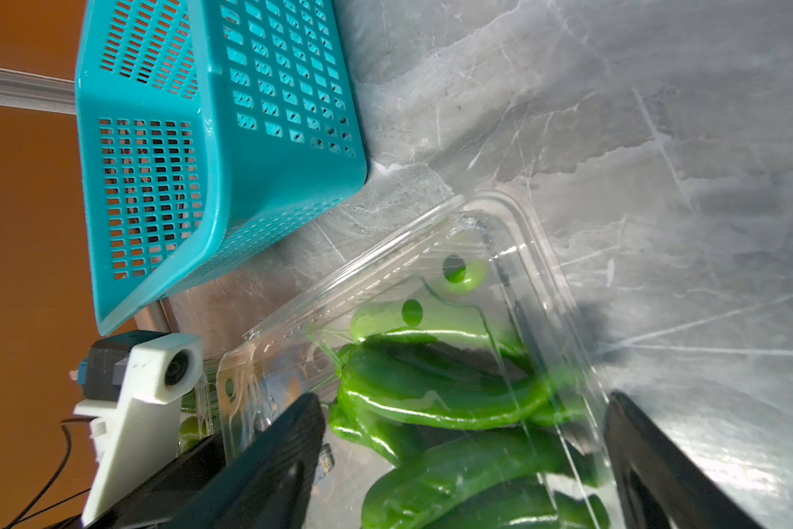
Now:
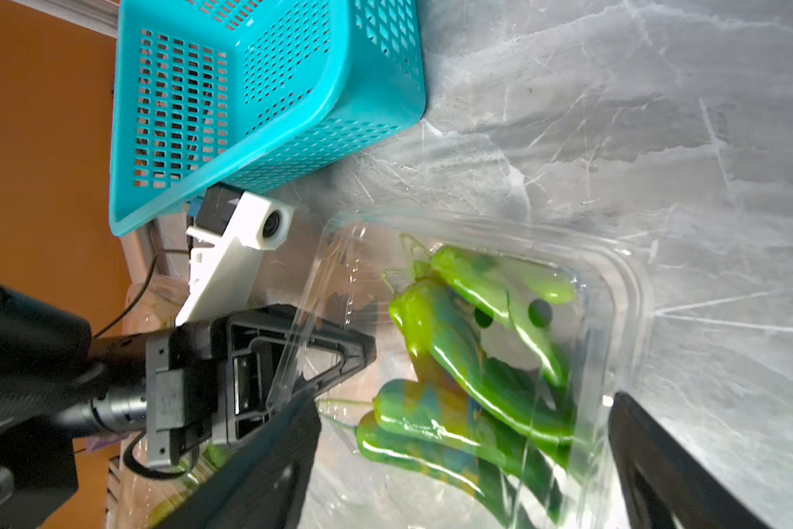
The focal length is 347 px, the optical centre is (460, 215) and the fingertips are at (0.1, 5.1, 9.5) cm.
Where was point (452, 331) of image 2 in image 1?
[402, 392]
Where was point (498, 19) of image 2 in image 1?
[417, 35]
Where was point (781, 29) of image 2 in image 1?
out of view
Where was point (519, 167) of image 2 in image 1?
[461, 194]
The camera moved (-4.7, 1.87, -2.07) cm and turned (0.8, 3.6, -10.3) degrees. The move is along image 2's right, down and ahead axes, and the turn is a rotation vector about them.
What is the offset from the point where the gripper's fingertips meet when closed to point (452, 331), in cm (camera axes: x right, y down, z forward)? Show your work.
Match in image 1: (402, 392)
Lens distortion: small
With the camera's turn undone = (402, 392) rotated by (-0.8, -3.6, 10.3) degrees = (347, 385)
Parallax in x = 347 - 452 = -105 px
Pixels from centre = 347 - 460 = -113 px
Depth = (focal length · move right - pixels from centre · move ahead) / parallax = (347 · (-4.7) - (-113) · (-2.07)) / (-105) = (-1630.9 - 233.91) / (-105) = -1864.81 / (-105) = 17.8 cm
Right of the camera ≈ -0.4 cm
Down from the camera ≈ 5.6 cm
Offset = (right, down, depth) - fingertips = (-0.4, 5.6, 17.8) - (0.1, 5.1, 9.5) = (-0.5, 0.5, 8.3) cm
Between the fingers? no
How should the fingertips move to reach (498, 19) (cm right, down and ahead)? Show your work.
Match in image 1: (417, 35)
Lens distortion: small
With the camera's turn undone = (417, 35) rotated by (-0.8, -3.6, 10.3) degrees = (428, 33)
Parallax in x = 428 - 498 = -70 px
Pixels from centre = 428 - 460 = -32 px
Depth = (focal length · move right - pixels from centre · move ahead) / parallax = (347 · (-4.7) - (-32) · (-2.07)) / (-70) = (-1630.9 - 66.24) / (-70) = -1697.14 / (-70) = 24.2 cm
Right of the camera ≈ 2.7 cm
Down from the camera ≈ -12.7 cm
Offset = (right, down, depth) - fingertips = (2.7, -12.7, 24.2) - (0.1, 5.1, 9.5) = (2.6, -17.8, 14.7) cm
Between the fingers? no
